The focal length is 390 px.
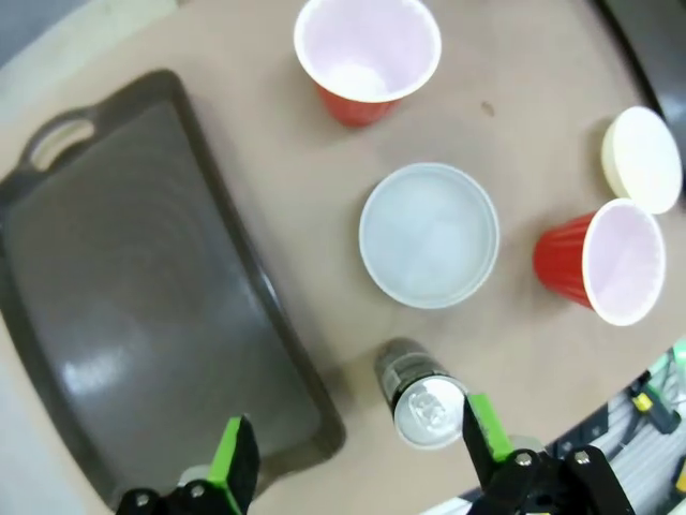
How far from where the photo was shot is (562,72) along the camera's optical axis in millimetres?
362

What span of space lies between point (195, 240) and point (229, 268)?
3.8 centimetres

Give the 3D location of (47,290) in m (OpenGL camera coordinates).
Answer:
(-0.268, -0.023, -0.294)

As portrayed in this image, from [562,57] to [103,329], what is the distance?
571mm

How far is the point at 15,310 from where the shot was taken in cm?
29.1

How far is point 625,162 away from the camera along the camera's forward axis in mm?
314

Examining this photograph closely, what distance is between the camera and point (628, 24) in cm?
37.4

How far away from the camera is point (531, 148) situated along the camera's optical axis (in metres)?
0.361

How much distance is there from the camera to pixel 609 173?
339mm

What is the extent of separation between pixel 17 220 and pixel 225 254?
221 millimetres

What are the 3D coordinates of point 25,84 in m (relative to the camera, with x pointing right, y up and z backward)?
(-0.316, 0.186, -0.274)

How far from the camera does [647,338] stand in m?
0.406

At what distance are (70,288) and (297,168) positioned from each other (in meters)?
0.234

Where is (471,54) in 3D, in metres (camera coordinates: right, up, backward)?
(0.141, 0.218, -0.344)

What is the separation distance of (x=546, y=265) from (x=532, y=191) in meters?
0.084

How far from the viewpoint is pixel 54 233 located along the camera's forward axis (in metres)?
0.293

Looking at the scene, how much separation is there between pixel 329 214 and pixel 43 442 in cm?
39.0

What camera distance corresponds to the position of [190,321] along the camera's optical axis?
12.44 inches
